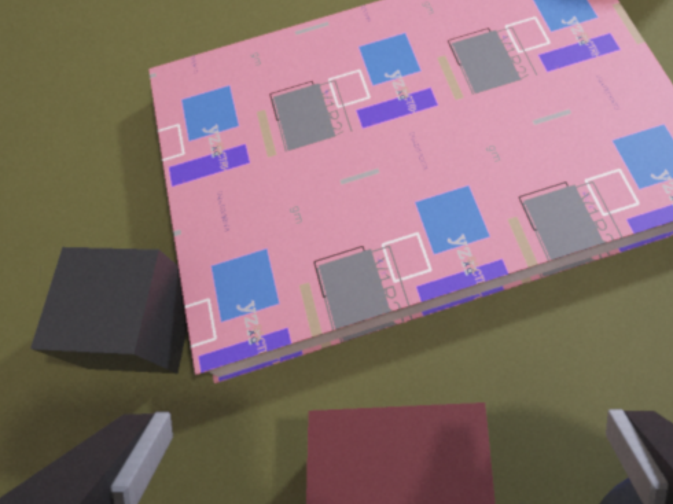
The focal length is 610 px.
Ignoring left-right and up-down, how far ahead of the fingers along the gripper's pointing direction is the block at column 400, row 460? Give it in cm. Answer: 4.8
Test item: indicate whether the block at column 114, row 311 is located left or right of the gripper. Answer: left
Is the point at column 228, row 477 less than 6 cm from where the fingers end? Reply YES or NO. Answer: NO
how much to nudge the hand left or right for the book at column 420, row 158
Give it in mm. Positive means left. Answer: -13
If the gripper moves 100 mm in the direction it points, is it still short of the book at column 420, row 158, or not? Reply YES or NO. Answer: YES
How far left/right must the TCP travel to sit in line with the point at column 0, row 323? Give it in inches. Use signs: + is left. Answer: +5.9
